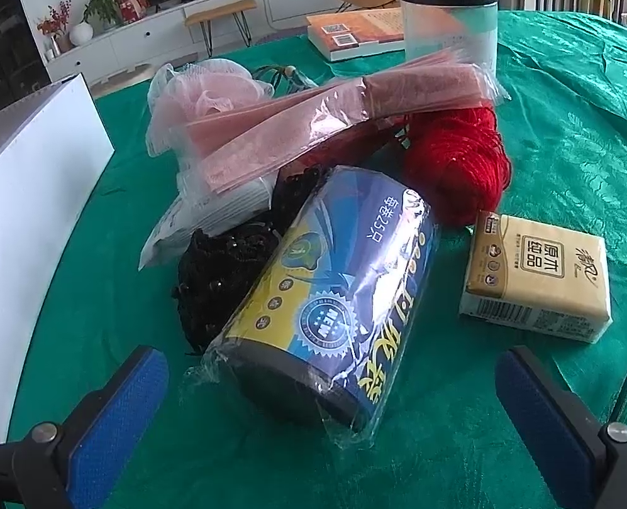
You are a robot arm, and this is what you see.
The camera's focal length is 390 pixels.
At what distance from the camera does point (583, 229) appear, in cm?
22.4 cm
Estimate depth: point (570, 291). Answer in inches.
6.6 in
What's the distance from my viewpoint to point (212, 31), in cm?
225.6 cm
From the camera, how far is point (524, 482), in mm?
138 mm
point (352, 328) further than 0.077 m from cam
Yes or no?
Yes
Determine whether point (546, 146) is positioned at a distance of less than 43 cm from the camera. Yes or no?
Yes
